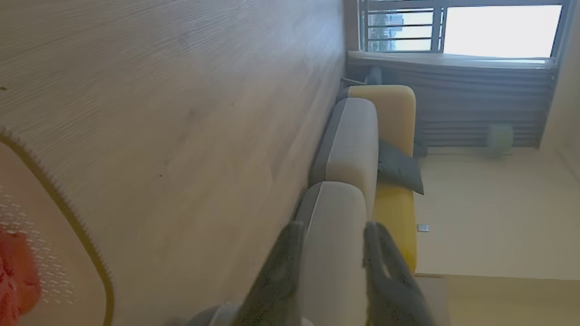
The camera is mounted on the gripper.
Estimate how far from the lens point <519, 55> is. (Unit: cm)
421.2 cm
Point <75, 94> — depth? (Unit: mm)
637 mm
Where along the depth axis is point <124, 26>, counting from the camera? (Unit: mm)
746 mm
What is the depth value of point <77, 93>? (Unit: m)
0.640 m
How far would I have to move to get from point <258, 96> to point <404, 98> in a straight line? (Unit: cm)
216.0 cm
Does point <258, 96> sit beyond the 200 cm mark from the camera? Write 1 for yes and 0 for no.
0
